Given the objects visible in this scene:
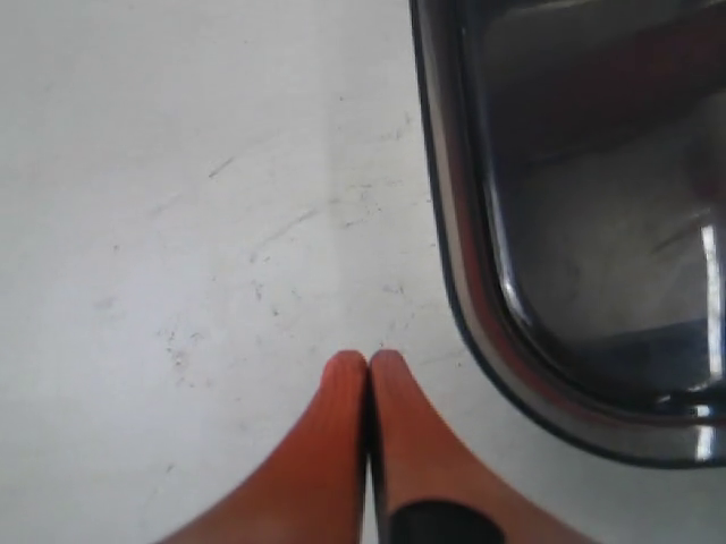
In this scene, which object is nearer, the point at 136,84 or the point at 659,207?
the point at 659,207

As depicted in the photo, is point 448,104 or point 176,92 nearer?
point 448,104

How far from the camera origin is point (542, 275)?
0.177 metres

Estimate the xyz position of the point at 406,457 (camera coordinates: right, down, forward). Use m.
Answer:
(0.006, 0.029, 0.077)

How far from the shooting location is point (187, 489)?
193 millimetres

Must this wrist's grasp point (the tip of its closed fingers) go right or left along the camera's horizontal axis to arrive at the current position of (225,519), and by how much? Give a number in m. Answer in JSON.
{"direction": "left", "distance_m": 0.017}

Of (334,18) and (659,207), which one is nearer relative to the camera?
(659,207)

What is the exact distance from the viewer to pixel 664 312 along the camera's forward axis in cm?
17.3

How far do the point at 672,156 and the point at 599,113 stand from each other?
0.027 metres

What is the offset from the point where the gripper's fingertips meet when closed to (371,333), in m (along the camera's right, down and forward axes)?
(0.002, -0.002, 0.073)

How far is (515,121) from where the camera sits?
0.190m

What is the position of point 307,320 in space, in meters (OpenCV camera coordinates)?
(-0.019, 0.026, 0.195)

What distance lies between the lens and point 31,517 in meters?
0.197

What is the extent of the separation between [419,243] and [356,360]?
90 mm

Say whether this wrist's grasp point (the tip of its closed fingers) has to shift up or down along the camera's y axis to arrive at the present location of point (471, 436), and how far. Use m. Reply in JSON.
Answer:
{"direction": "down", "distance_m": 0.031}

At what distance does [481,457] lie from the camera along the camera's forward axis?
0.603ft

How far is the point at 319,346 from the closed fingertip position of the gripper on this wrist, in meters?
0.076

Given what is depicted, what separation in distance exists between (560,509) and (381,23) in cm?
17.8

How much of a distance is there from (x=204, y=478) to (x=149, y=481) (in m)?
0.020

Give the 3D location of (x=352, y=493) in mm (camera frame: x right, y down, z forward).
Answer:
(-1, 30, 68)

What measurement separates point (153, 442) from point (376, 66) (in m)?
0.155

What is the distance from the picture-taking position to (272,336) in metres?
0.196

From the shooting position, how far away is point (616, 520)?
0.585 feet

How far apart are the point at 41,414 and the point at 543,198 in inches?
7.50

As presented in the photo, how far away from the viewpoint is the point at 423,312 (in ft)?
0.629
